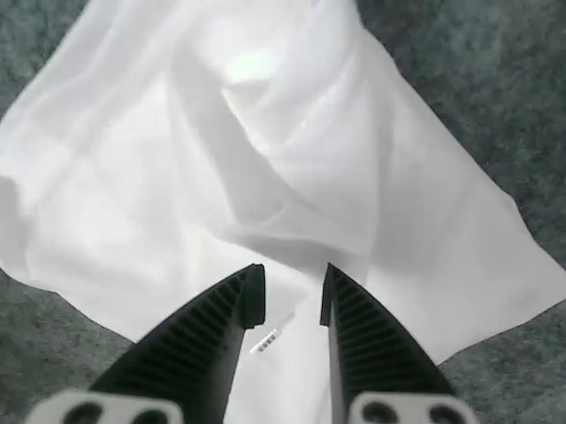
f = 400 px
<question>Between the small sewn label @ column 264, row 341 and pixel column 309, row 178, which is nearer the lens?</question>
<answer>pixel column 309, row 178</answer>
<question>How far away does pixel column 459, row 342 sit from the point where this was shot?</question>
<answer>18.2 cm</answer>
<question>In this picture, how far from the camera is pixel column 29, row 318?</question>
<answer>18.1 cm</answer>
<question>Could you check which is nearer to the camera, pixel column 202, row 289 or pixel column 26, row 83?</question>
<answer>pixel column 26, row 83</answer>
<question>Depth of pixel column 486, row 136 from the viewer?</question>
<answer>14.0 cm</answer>
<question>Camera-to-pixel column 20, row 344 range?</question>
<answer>18.9 cm</answer>
